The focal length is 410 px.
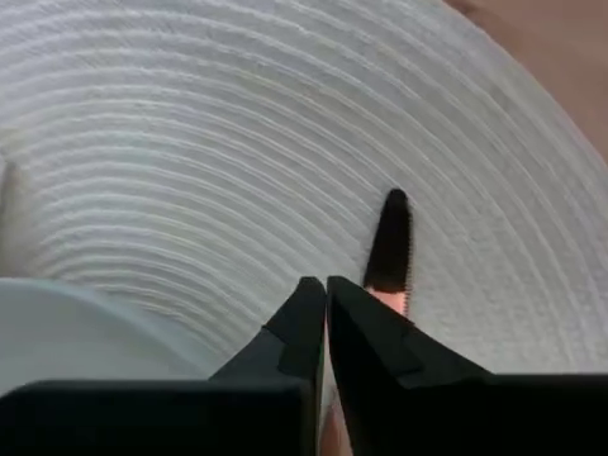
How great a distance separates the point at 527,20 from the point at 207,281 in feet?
0.409

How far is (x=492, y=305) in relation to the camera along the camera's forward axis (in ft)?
0.417

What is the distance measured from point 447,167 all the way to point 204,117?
77 millimetres

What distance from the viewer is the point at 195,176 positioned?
0.452 feet

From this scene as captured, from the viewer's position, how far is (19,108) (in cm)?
14.7

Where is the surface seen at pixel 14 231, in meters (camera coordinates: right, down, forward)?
(-0.113, 0.001, 0.158)

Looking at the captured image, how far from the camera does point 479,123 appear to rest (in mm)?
117

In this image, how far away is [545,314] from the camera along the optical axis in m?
0.124

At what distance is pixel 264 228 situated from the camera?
0.448 feet

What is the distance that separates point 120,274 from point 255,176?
6.5 centimetres

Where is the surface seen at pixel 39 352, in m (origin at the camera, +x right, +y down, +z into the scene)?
(-0.094, 0.044, 0.144)

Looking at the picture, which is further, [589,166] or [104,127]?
[104,127]

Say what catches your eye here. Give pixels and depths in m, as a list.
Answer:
- dark-handled knife (392, 247): 0.127 m

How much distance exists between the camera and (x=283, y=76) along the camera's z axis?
0.410 feet

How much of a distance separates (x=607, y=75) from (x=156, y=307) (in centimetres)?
15.8

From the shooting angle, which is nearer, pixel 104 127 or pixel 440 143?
pixel 440 143

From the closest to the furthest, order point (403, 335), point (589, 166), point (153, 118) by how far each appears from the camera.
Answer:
point (403, 335) → point (589, 166) → point (153, 118)

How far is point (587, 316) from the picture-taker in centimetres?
12.2
